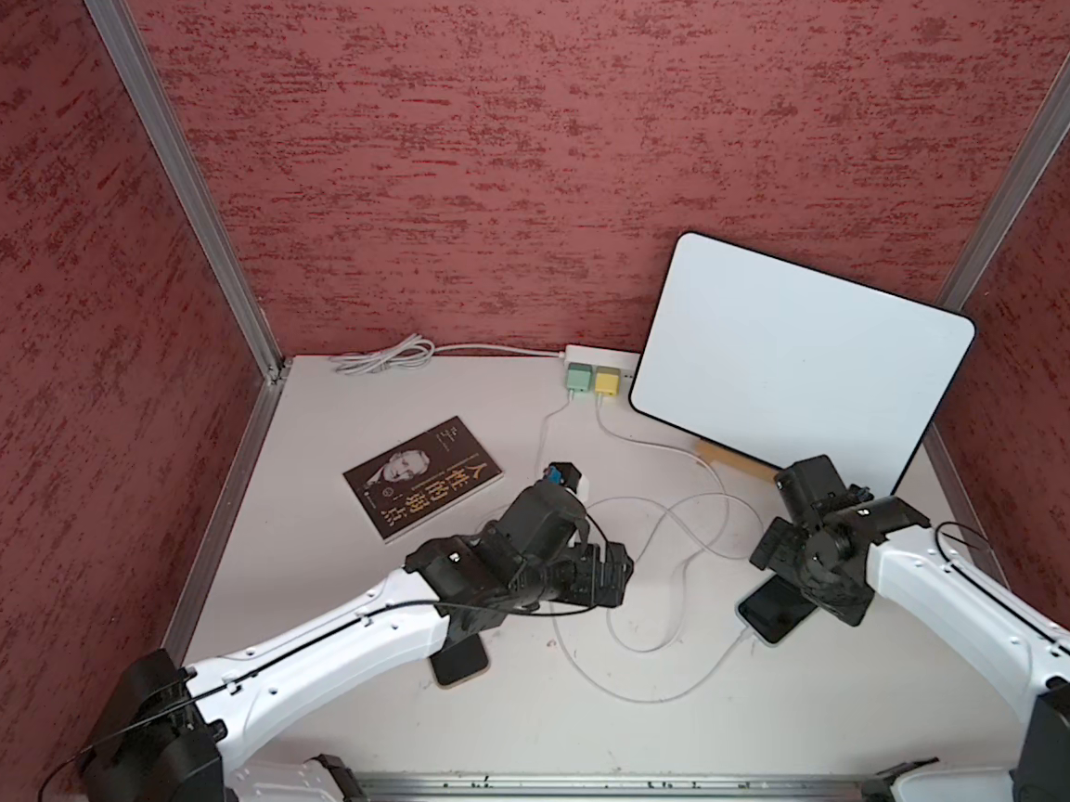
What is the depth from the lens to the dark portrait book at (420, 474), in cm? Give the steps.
Edges: (364, 505), (477, 442)
Real size ≈ 20.3 cm
Size in pixels = √((477 - 364)² + (505 - 442)²) = 129 px
Focal length ≈ 670 px
Depth = focal length · real size / size in pixels = 670 · 20.3 / 129 = 105.4 cm
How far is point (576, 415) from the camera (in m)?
1.16
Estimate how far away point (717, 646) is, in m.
0.90
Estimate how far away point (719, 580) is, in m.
0.96
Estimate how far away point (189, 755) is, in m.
0.40
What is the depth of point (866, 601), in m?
0.78
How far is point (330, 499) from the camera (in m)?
1.04
